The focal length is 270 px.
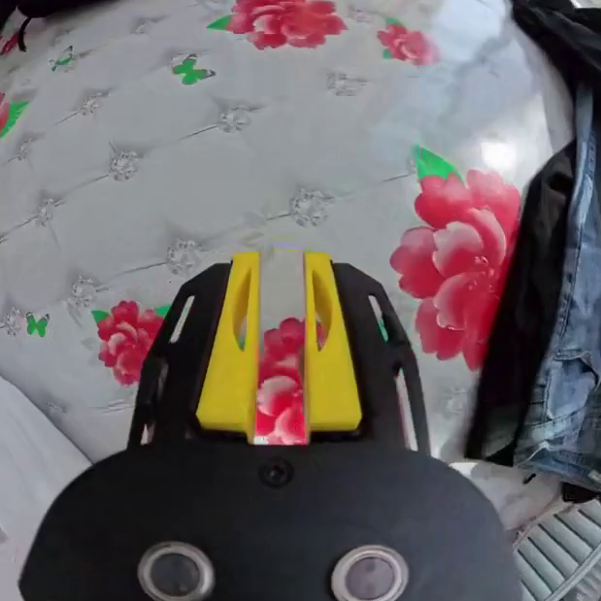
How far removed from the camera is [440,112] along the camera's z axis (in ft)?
0.89

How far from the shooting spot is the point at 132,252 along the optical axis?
0.858ft

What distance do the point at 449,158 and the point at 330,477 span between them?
0.35 m

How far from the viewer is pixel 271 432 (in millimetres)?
282

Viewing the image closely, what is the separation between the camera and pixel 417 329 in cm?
28.3

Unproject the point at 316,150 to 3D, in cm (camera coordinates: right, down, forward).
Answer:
(2.1, -16.2, 26.8)

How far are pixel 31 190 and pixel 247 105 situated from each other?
0.34m

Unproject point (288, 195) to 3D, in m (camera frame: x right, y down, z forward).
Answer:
(-0.011, -0.109, 0.270)

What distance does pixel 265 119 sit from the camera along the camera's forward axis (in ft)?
0.86

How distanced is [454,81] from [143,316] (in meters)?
0.52

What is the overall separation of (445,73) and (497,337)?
1.180 ft

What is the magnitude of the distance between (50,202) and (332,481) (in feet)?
1.40

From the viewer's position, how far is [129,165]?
0.26 meters

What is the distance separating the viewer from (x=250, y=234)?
26.9 cm

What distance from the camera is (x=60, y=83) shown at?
0.23m

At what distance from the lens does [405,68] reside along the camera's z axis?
0.27 metres

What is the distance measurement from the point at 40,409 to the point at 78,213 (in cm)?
28.9

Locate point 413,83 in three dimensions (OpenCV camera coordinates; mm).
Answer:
(161, -276, 269)
